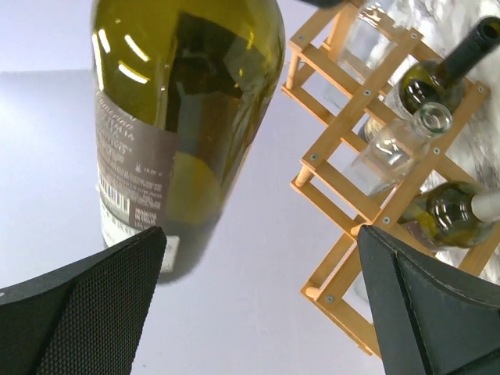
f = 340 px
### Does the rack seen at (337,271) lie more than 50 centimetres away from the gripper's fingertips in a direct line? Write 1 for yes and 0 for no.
0

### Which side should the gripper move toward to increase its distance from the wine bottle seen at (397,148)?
left

